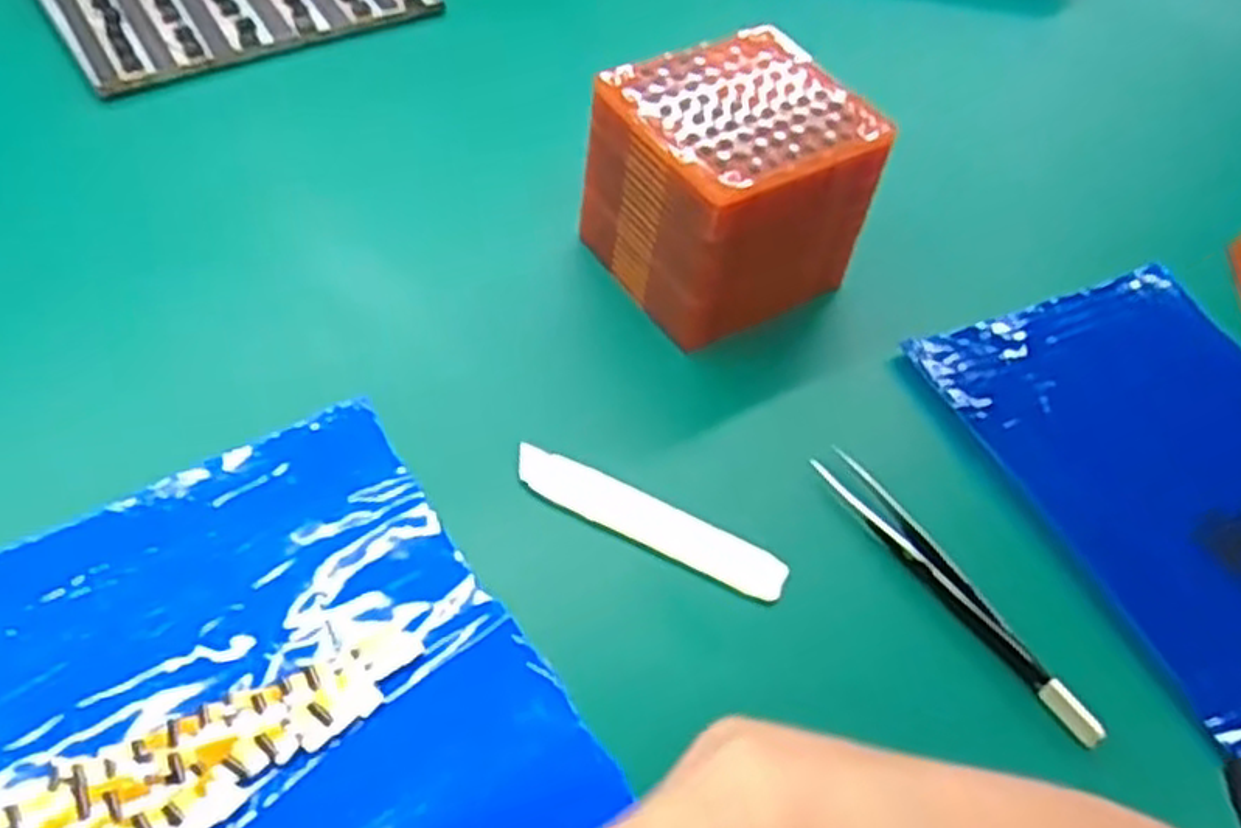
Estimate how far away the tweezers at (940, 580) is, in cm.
35.1
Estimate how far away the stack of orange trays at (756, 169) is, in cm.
41.9
